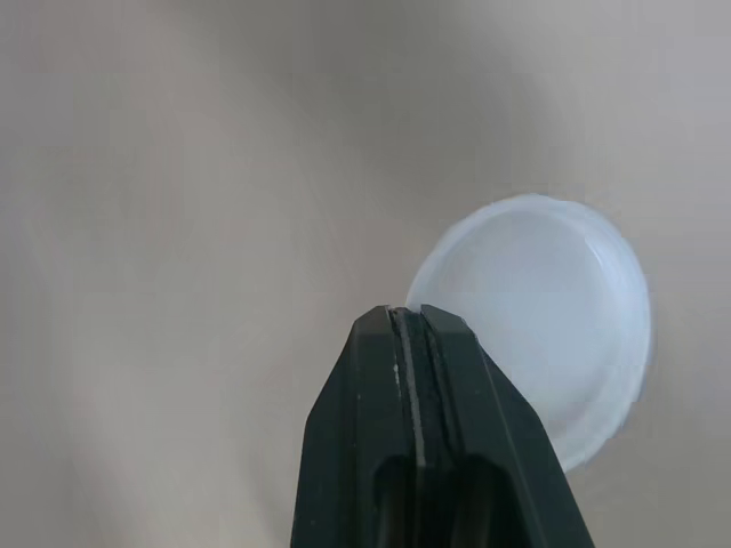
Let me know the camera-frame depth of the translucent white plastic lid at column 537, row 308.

Around 107 millimetres

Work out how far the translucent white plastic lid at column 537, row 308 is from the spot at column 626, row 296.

Around 22 millimetres

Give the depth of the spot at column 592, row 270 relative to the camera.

Around 106 millimetres

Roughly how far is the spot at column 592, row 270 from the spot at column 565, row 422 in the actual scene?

Around 38 millimetres

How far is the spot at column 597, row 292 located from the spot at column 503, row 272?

Around 24 millimetres

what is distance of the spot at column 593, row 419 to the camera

Around 109 millimetres

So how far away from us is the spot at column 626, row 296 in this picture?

Around 108 millimetres

